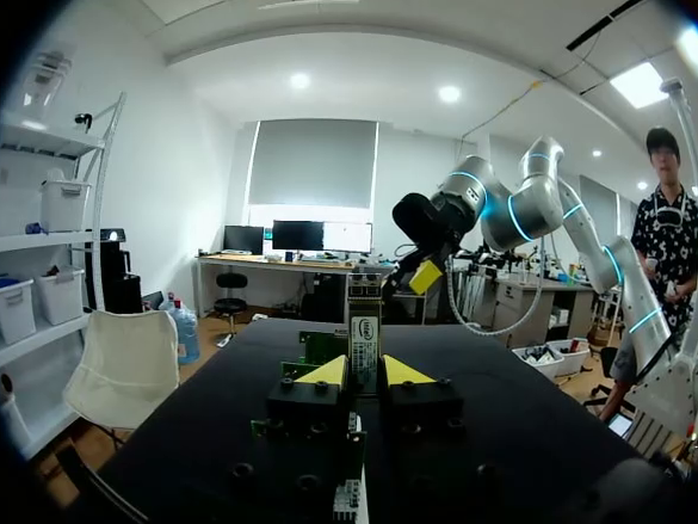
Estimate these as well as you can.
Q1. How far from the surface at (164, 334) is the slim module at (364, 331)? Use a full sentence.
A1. The real-world distance between the slim module at (364, 331) and the surface at (164, 334) is approximately 112 cm.

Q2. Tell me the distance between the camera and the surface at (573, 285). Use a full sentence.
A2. The distance from the camera to the surface at (573, 285) comes out to 161 cm.

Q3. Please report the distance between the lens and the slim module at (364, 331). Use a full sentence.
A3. The camera sees the slim module at (364, 331) at a depth of 11 cm.

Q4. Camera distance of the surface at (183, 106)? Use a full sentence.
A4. The distance from the camera to the surface at (183, 106) is 180 cm.

